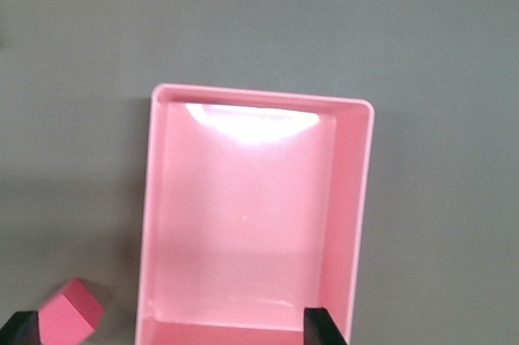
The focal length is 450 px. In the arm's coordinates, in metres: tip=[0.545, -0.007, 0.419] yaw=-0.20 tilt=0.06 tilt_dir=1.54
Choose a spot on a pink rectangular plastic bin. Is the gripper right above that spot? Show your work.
Pink rectangular plastic bin: pixel (253, 197)
Spot straight below the gripper: (193, 181)
Error right in the image: about 0.078 m
Error up in the image: about -0.022 m
Image right, in the arm's axes = (cos(yaw), sin(yaw)) = (cos(-0.20), sin(-0.20)) = (0.980, -0.199)
Image up, in the arm's axes = (-sin(yaw), cos(yaw)) = (0.199, 0.980)
Move = error right * image right + error up * image up = 0.078 * (0.980, -0.199) + (-0.022) * (0.199, 0.980) = (0.072, -0.037) m
Goal = tip + move = (0.545, -0.007) + (0.072, -0.037) = (0.617, -0.044) m
Length of the move = sqrt(0.072^2 + (-0.037)^2) = 0.081 m
Lined up (within 0.02 m)? 0.081 >= 0.02, so no
